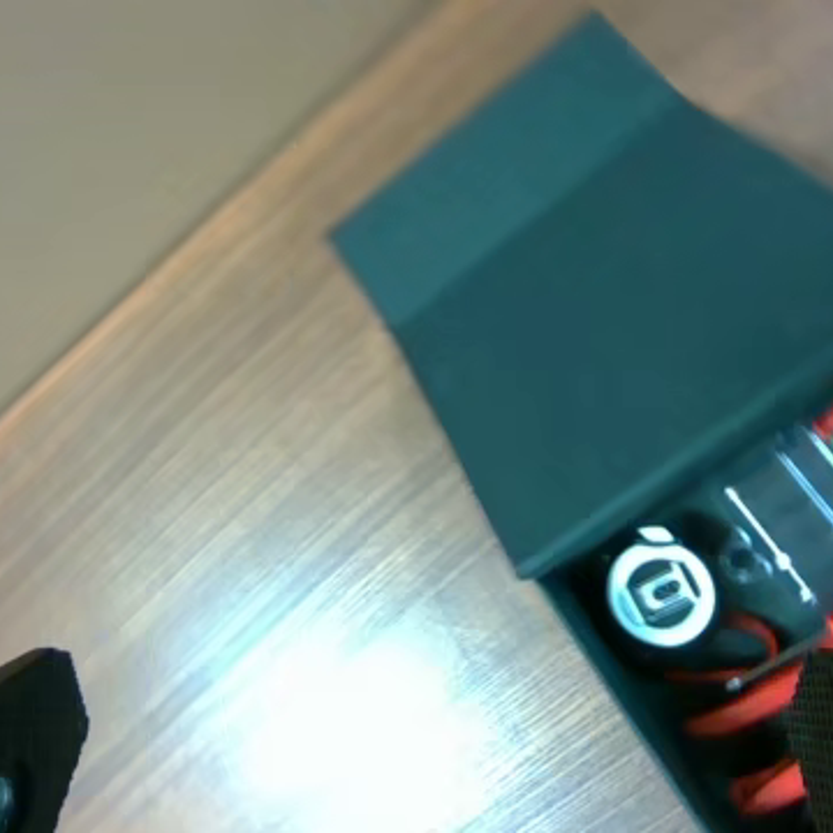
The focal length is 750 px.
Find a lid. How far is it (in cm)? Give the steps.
Location: (623, 278)
Edge pixels: (429, 398), (772, 153)
Size in the image = √((772 - 429)² + (398 - 153)²) = 422 px
Real size ≈ 19.6 cm
Distance = focal length · real size / size in the image = 750 · 19.6 / 422 = 34.8 cm
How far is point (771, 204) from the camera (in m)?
0.326
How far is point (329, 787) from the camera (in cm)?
40.8
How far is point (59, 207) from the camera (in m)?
0.419
